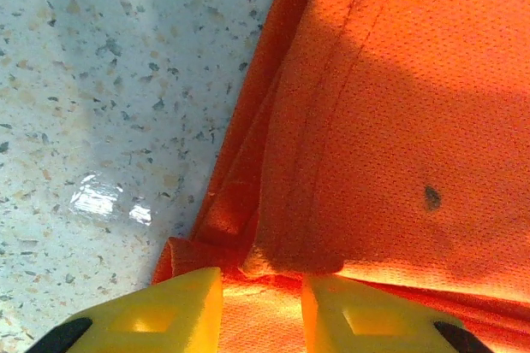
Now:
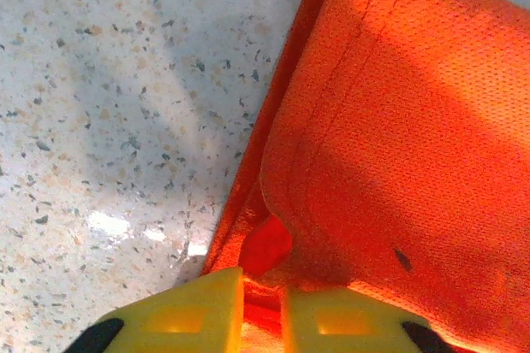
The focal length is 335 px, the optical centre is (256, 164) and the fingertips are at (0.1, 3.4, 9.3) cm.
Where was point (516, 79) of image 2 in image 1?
out of view
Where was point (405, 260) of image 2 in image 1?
[435, 197]
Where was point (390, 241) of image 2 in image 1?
[422, 180]
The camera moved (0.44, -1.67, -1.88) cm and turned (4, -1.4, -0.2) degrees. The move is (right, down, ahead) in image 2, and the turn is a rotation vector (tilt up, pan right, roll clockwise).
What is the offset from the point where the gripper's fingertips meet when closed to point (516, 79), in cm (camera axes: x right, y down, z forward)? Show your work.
Same point in image 1: out of view, so can't triangulate
Estimated depth ~ 10.1 cm
Right of the camera ~ 8.0 cm
Down from the camera ~ -2.6 cm
Offset = (right, down, depth) - fingertips = (8.0, -2.6, 10.1) - (0.1, 3.4, 9.3) = (7.9, -6.0, 0.8) cm
Would closing now pinch that exact spot? no
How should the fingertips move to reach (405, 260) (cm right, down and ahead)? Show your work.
Same point in image 1: (435, 197)
Lens distortion: small
With the camera's turn undone = (435, 197) rotated by (-4, 1.4, 0.2) degrees = (447, 222)
Shift in x = 447 - 405 = 42 px
Pixels from centre = 447 - 256 = 191 px
Depth = (focal length * move right - pixels from centre * move ahead) / shift = (335 * 0.44 - 191 * (-1.88)) / 42 = (147.4 - (-359.08)) / 42 = 506.48 / 42 = 12.1 cm
Right of the camera = (x - centre x) * depth / focal length = (405 - 256) * 12.1 / 335 = 5.4 cm
Down from the camera = (y - centre y) * depth / focal length = (260 - 164) * 12.1 / 335 = 3.5 cm
Offset = (right, down, depth) - fingertips = (5.4, 3.5, 12.1) - (0.1, 3.4, 9.3) = (5.3, 0.1, 2.8) cm
Would closing now pinch that exact spot? no
